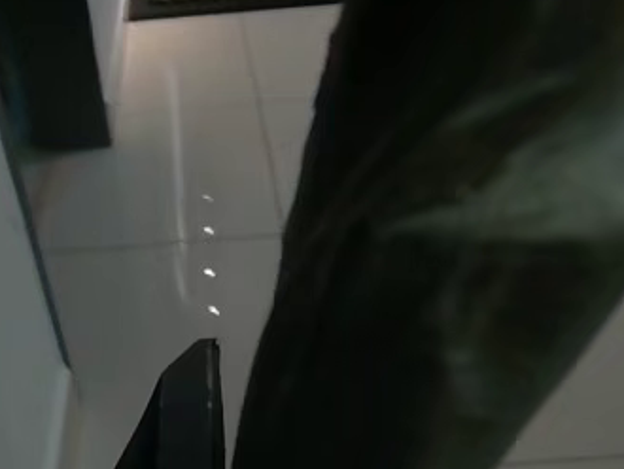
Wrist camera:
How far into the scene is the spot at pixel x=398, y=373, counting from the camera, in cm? 6.2
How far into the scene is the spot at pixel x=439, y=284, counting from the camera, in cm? 6.0
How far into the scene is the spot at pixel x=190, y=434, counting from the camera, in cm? 8.4
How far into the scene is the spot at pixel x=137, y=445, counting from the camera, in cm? 9.1
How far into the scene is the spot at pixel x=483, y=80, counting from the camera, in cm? 5.9
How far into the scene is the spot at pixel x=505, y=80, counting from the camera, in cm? 5.9
